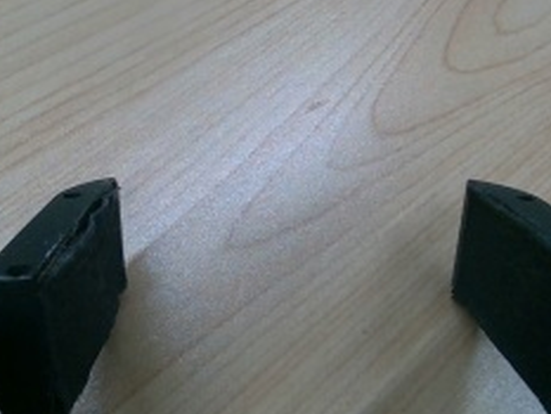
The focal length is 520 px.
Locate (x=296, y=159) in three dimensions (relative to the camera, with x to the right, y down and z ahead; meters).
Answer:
(0.005, -0.011, 0.120)

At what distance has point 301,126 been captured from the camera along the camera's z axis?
0.125 metres

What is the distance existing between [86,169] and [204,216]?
0.030 m

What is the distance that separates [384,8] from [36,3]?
0.325 feet

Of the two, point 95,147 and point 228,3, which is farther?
point 228,3

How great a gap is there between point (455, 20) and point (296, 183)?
7.1 cm

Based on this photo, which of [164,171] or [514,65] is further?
[514,65]

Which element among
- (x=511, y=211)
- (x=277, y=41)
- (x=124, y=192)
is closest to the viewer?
(x=511, y=211)

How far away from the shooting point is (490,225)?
83 millimetres

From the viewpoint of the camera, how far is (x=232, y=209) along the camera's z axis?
113 millimetres

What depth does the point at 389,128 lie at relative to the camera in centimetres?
12.6

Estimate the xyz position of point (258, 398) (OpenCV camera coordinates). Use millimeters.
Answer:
(-3, 35, 96)

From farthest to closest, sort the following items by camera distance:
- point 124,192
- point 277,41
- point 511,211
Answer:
point 277,41
point 124,192
point 511,211

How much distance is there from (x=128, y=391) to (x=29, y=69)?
0.283 ft

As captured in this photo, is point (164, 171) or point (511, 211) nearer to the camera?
point (511, 211)

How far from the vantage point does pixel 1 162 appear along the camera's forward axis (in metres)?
0.115

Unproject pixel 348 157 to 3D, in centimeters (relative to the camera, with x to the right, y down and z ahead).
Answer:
(1.7, -1.2, 12.1)

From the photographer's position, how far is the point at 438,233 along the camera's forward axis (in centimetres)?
11.4

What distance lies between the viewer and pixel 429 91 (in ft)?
0.433

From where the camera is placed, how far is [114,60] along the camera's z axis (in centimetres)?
13.1

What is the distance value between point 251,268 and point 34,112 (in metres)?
0.067

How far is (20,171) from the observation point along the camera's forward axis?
0.376ft
